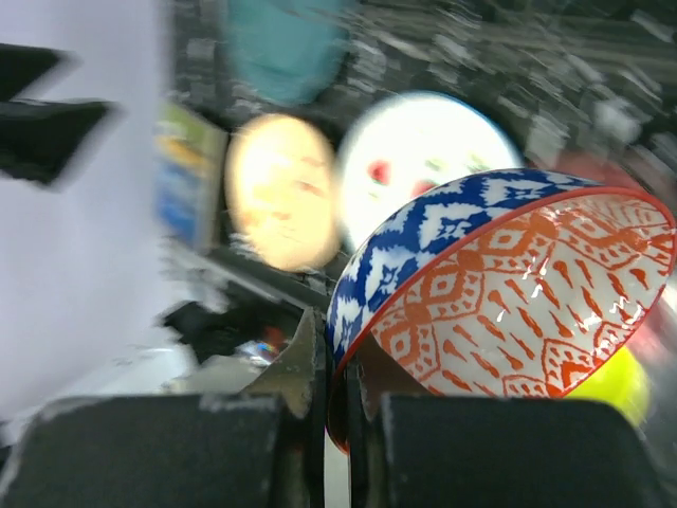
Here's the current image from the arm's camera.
- Of the spot at pixel (x=220, y=338) and the spot at pixel (x=21, y=342), which one is farther from the camera?
- The spot at pixel (x=21, y=342)
- I need to know which is nearer the camera, the spot at pixel (x=214, y=273) or the spot at pixel (x=342, y=363).
- The spot at pixel (x=342, y=363)
- whether the spot at pixel (x=289, y=270) is farther from the viewer than the spot at pixel (x=437, y=307)
(yes/no)
- Yes
- How far from the spot at pixel (x=289, y=270) is the spot at pixel (x=21, y=342)?
- 505 millimeters
- the depth at the spot at pixel (x=537, y=56)?
- 333 millimeters
- Between the spot at pixel (x=537, y=56) and the spot at pixel (x=220, y=338), how far is it?
- 494 millimeters
